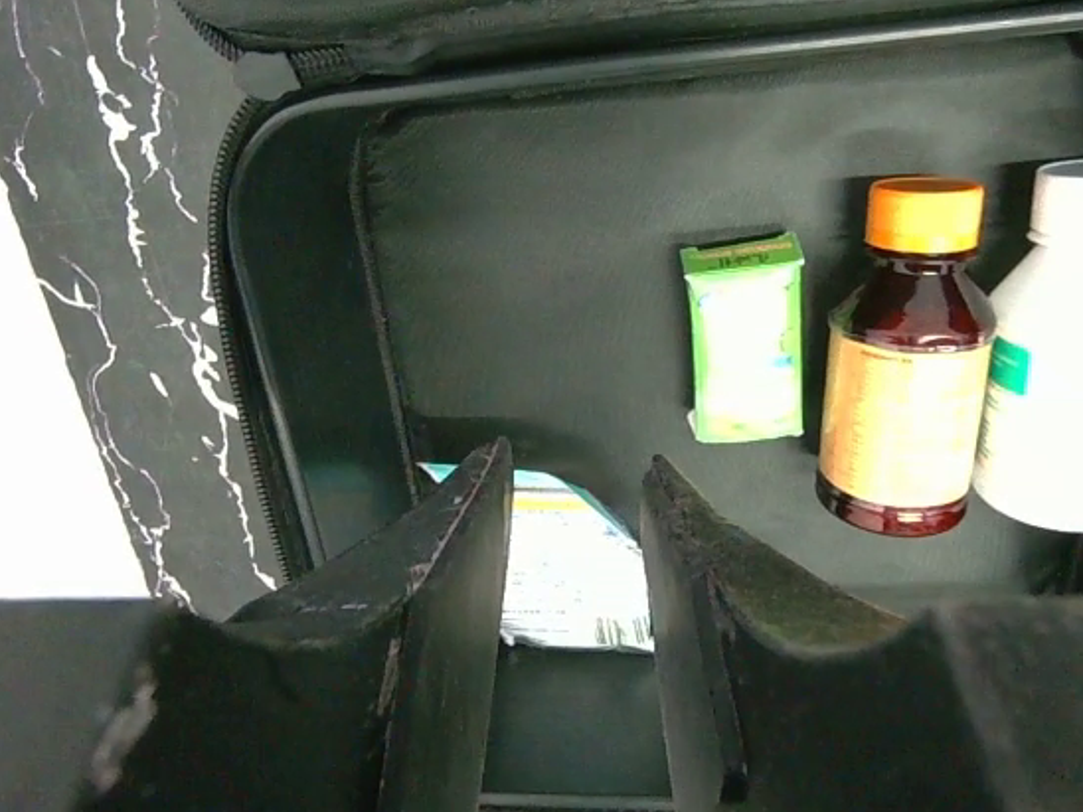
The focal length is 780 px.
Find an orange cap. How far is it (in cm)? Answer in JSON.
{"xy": [923, 212], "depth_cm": 20.2}
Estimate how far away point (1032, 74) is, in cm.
22.1
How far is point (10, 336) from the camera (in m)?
0.29
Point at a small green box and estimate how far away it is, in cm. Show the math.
Location: (744, 285)
Edge pixels: (741, 241), (750, 439)
Apparent size = sqrt((750 - 741)^2 + (439 - 241)^2) = 198 px
Physical size: about 6.1 cm
Distance = focal length * physical size / apparent size = 780 * 6.1 / 198 = 24.0 cm
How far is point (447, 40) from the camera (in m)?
0.15
